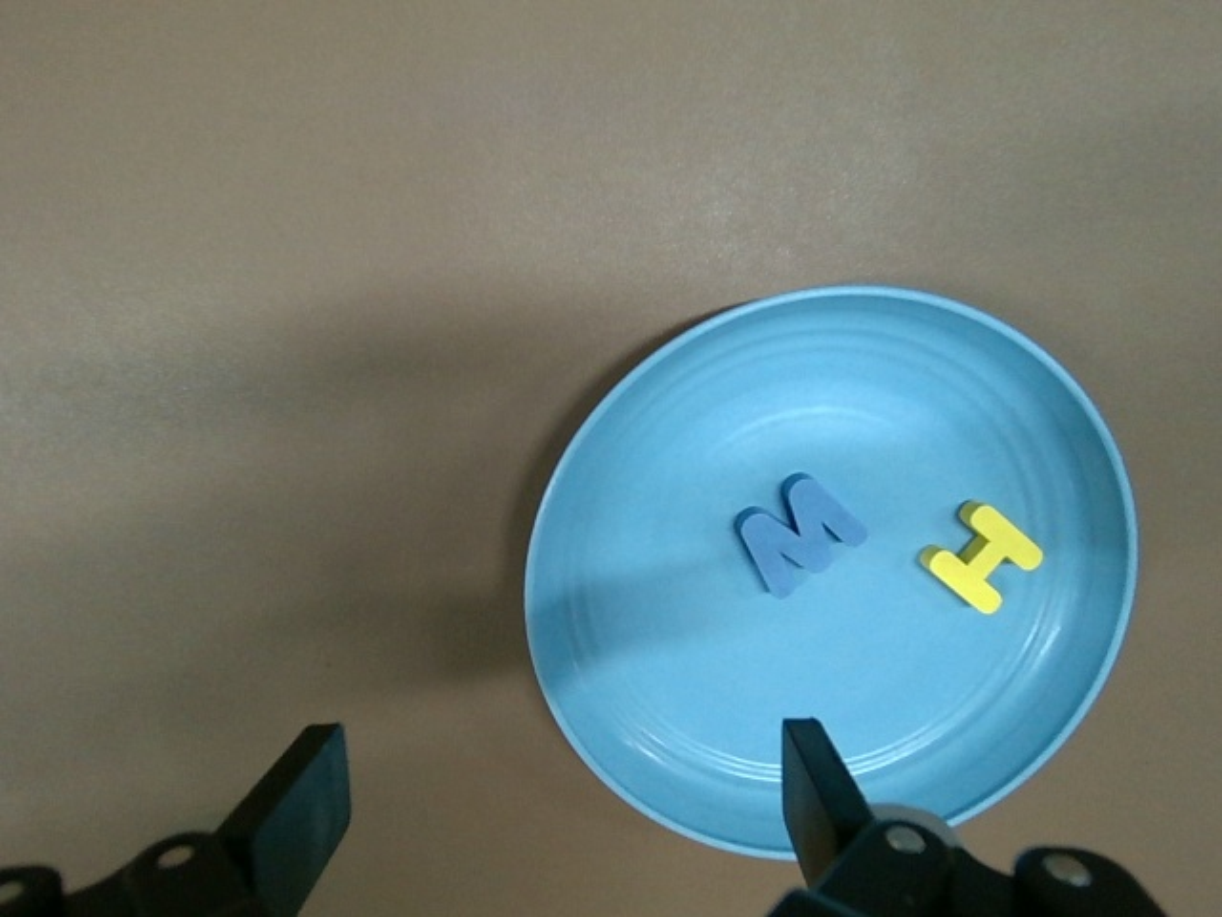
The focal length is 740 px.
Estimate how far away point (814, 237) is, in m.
0.24
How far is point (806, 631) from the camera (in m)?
0.26
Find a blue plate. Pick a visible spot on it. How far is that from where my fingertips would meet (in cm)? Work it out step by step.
Where the fingertips would meet: pixel (566, 730), depth: about 16.4 cm
Blue plate: pixel (631, 459), depth: about 24.2 cm
Forward = object depth - fingertip depth = 24.2 - 16.4 = 7.8 cm
Right of the fingertips: about 1.6 cm
Down from the fingertips: about -6.0 cm
Straight-line distance = sqrt(forward^2 + right^2 + down^2) = sqrt(7.8^2 + 1.6^2 + (-6.0)^2) = 10.0 cm
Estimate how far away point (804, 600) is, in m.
0.26
